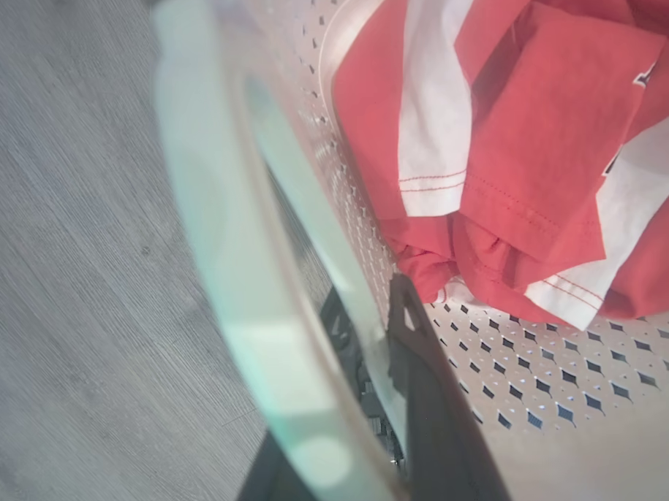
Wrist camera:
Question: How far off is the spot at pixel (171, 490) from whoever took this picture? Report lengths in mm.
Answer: 510 millimetres.

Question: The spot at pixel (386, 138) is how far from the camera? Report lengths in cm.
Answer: 15.0 centimetres.

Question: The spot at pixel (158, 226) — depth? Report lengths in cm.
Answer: 41.5 centimetres.

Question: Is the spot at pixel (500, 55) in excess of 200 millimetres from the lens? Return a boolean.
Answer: False

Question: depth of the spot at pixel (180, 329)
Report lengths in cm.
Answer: 44.4 centimetres.

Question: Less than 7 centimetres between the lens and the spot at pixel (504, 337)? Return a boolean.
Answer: False

